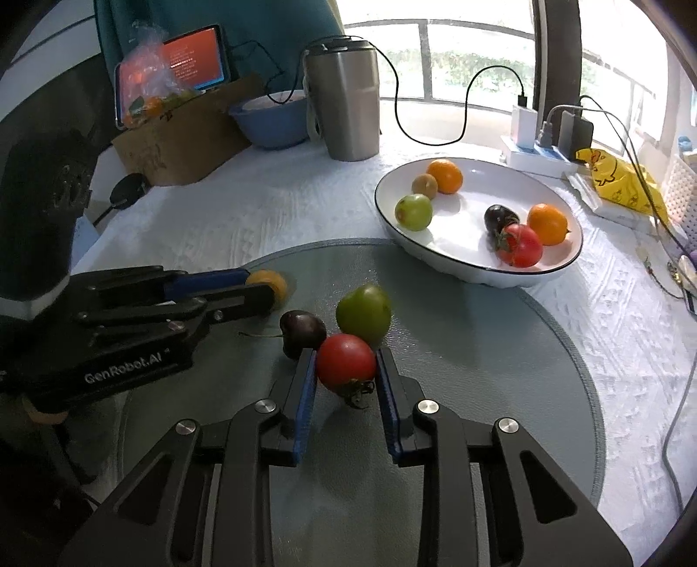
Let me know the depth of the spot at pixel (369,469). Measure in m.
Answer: Around 0.103 meters.
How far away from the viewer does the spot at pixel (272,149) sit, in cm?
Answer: The spot at pixel (272,149) sits about 39.8 centimeters away.
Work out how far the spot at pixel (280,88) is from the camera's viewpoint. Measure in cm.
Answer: It's about 43.4 centimeters away.
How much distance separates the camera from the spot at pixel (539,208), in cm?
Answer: Somewhere near 16.3 centimeters.
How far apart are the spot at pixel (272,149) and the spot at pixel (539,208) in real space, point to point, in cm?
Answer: It's about 39.8 centimeters.
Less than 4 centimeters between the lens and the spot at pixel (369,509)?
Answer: No.
